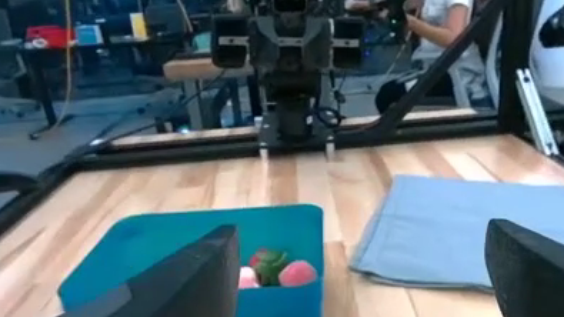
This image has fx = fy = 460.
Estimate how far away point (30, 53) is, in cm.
381.1
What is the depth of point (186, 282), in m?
0.075
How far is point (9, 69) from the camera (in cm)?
415.3
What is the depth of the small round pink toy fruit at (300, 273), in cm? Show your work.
Real size ≈ 3.0 cm
Opposite edges: (280, 273), (316, 273)
Size in pixels = 316 - 280 = 36 px
Depth = focal length * real size / size in pixels = 460 * 3.0 / 36 = 38.3 cm
